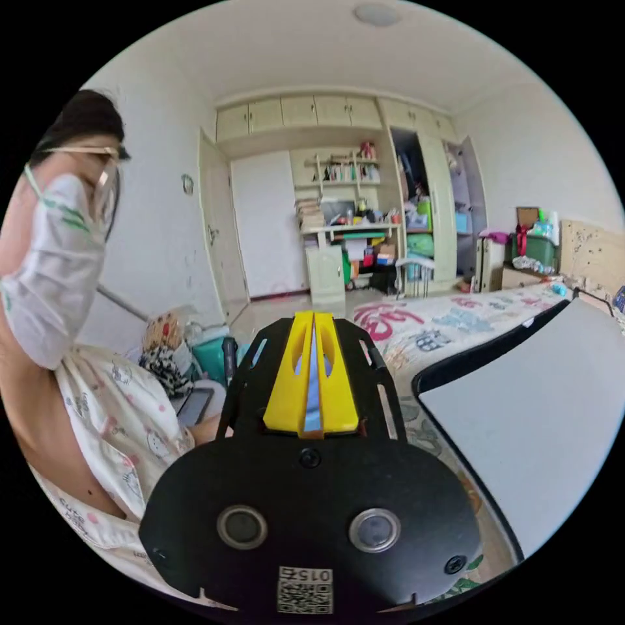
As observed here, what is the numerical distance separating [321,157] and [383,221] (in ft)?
4.341

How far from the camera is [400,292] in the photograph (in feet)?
6.918

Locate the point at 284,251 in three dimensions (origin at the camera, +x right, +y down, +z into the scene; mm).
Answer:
(-394, -944, 2569)

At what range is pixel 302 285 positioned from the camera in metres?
2.746

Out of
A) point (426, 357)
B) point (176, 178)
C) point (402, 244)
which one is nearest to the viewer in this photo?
point (426, 357)

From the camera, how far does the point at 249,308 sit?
98.78 inches

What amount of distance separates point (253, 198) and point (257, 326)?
1.863 meters

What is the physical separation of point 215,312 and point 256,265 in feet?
3.792

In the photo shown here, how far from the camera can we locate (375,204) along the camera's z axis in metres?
2.303

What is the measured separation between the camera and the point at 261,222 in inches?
94.96

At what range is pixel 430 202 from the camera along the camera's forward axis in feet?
5.913

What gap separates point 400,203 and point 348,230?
732 millimetres

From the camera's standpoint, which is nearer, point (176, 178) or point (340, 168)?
point (176, 178)

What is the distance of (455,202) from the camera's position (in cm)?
189.4

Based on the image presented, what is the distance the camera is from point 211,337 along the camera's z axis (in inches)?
43.65

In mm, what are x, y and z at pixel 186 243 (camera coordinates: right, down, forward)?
(-1053, -621, 1280)

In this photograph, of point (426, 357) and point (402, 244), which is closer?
point (426, 357)

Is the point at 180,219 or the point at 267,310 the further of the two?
the point at 267,310

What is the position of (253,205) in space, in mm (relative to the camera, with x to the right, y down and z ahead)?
(-835, -1609, 2319)

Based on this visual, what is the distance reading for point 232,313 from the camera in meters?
2.092

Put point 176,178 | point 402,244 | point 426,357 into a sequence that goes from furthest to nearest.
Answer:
point 402,244 → point 176,178 → point 426,357

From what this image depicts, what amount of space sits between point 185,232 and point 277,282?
5.167 feet

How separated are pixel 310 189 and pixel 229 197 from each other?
1.150m
